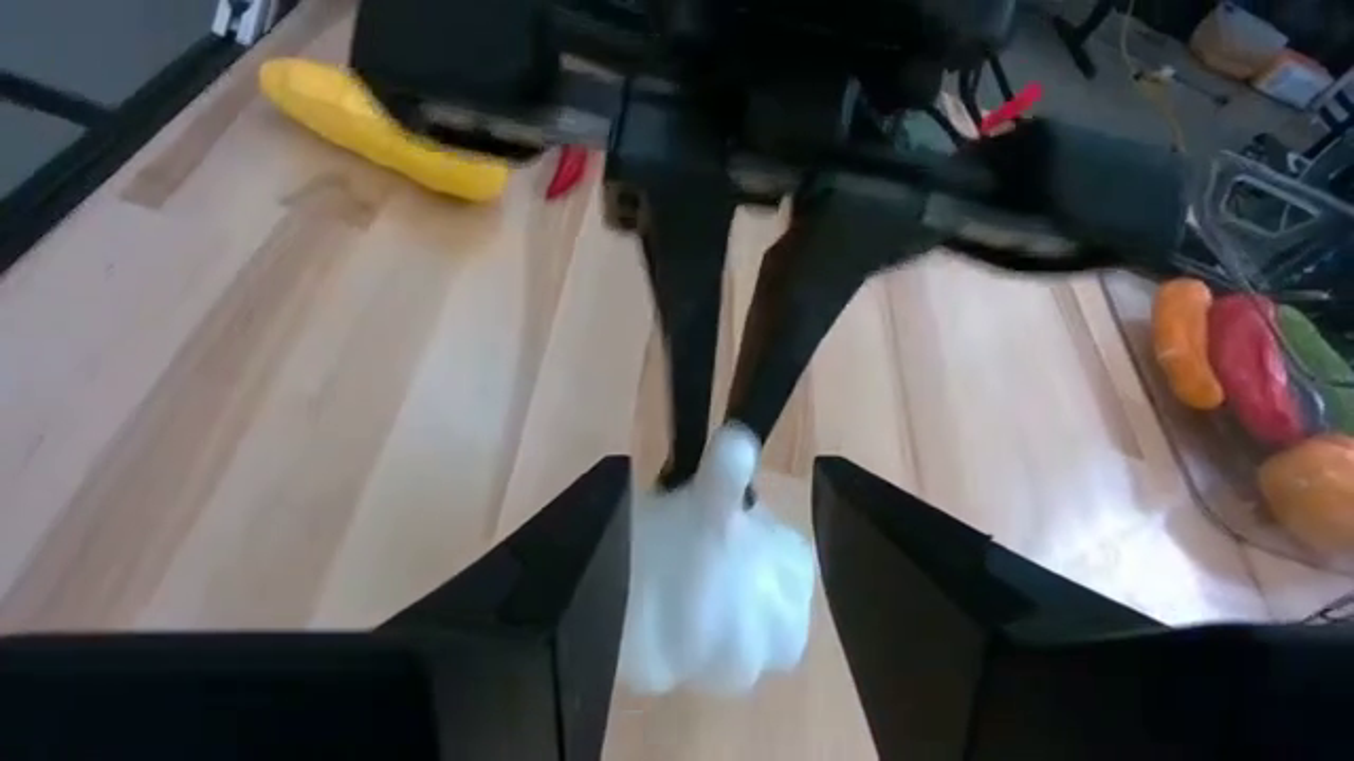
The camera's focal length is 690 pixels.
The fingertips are 145 mm off the table.
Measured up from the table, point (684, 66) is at 162 mm.
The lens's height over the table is 232 mm.
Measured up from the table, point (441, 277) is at 0 mm.
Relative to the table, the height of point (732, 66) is 168 mm.
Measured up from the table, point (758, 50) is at 172 mm.
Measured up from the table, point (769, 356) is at 125 mm.
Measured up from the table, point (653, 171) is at 150 mm.
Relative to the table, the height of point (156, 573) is 0 mm.
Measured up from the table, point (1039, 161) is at 177 mm.
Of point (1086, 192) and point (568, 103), point (1086, 192) is higher.
